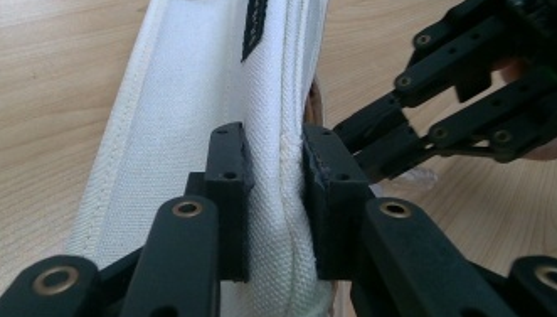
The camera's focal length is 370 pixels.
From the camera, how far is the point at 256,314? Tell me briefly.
In this image, the depth of the point at 256,314 is roughly 8.8 centimeters.

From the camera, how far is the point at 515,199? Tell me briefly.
In this image, the depth of the point at 515,199 is roughly 27.1 centimeters.

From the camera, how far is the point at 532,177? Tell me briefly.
In this image, the depth of the point at 532,177 is roughly 29.2 centimeters.

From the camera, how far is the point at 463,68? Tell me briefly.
In this image, the depth of the point at 463,68 is roughly 18.0 centimeters.

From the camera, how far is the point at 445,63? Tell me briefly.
In this image, the depth of the point at 445,63 is roughly 17.8 centimeters.

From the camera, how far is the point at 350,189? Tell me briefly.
In this image, the depth of the point at 350,189 is roughly 8.4 centimeters.

